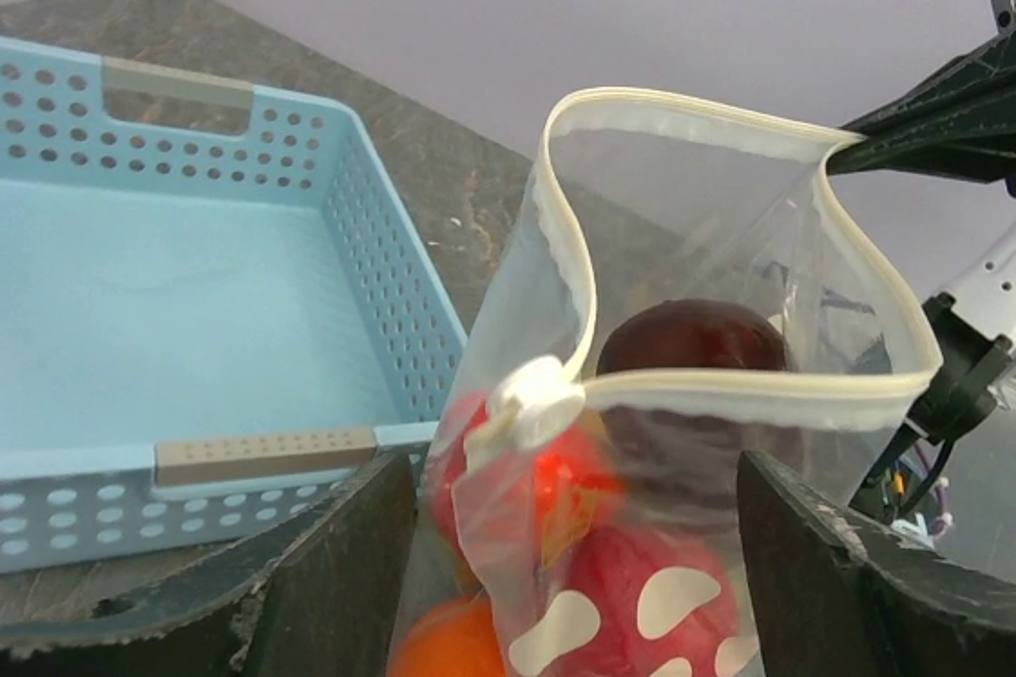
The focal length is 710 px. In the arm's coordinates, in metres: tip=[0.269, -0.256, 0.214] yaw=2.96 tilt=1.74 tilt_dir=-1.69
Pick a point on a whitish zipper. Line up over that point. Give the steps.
Whitish zipper: at (578, 257)
Spot straight below the gripper: (542, 517)
Offset right in the image ≈ -0.011 m, ignoring height (the point only appears right of the landing spot because of the viewpoint)
Offset up in the image ≈ 0.030 m
Image right, in the arm's axes = (cos(yaw), sin(yaw)) = (cos(2.96), sin(2.96)) = (-0.984, 0.181)
Image up, in the arm's axes = (-sin(yaw), cos(yaw)) = (-0.181, -0.984)
Move = offset right × image right + offset up × image up = -0.011 × (-0.984, 0.181) + 0.030 × (-0.181, -0.984) = (0.005, -0.032) m
New position = tip + move = (0.269, -0.256) + (0.005, -0.032) = (0.274, -0.288) m
Distance to move = √(0.005² + (-0.032)²) = 0.032 m
Lined up before the move (within 0.02 m)? 0.032 ≥ 0.02, so no
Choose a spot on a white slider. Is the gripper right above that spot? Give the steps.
White slider: at (527, 404)
Spot straight below the gripper: (542, 517)
Offset right in the image ≈ -0.013 m
Offset up in the image ≈ 0.001 m
Image right, in the arm's axes = (cos(yaw), sin(yaw)) = (cos(2.96), sin(2.96)) = (-0.984, 0.181)
Image up, in the arm's axes = (-sin(yaw), cos(yaw)) = (-0.181, -0.984)
Move = offset right × image right + offset up × image up = -0.013 × (-0.984, 0.181) + 0.001 × (-0.181, -0.984) = (0.013, -0.003) m
New position = tip + move = (0.269, -0.256) + (0.013, -0.003) = (0.282, -0.259) m
Distance to move = √(0.013² + (-0.003)²) = 0.013 m
Lined up (within 0.02 m)? 0.013 < 0.02, so yes
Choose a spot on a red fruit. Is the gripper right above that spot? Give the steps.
Red fruit: at (647, 638)
Spot straight below the gripper: (542, 517)
Offset right in the image ≈ 0.043 m
Offset up in the image ≈ -0.002 m
Image right, in the arm's axes = (cos(yaw), sin(yaw)) = (cos(2.96), sin(2.96)) = (-0.984, 0.181)
Image up, in the arm's axes = (-sin(yaw), cos(yaw)) = (-0.181, -0.984)
Move = offset right × image right + offset up × image up = 0.043 × (-0.984, 0.181) + (-0.002) × (-0.181, -0.984) = (-0.042, 0.010) m
New position = tip + move = (0.269, -0.256) + (-0.042, 0.010) = (0.227, -0.246) m
Distance to move = √((-0.042)² + 0.010²) = 0.043 m
Lined up (within 0.02 m)? 0.043 ≥ 0.02, so no
